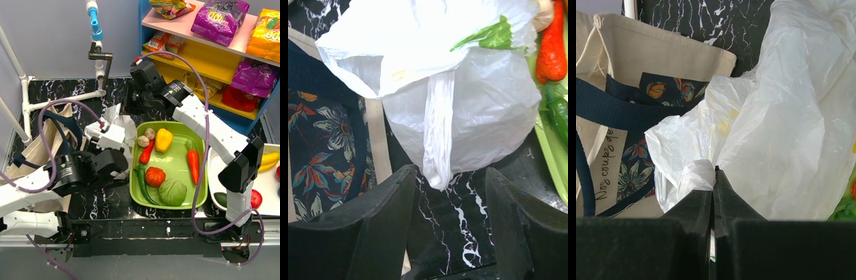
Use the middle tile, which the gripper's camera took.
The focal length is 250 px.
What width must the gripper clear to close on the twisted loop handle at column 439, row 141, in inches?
0.8 inches
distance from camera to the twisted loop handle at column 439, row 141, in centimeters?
18.1 centimeters
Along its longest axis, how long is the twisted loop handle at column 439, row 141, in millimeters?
86 millimeters
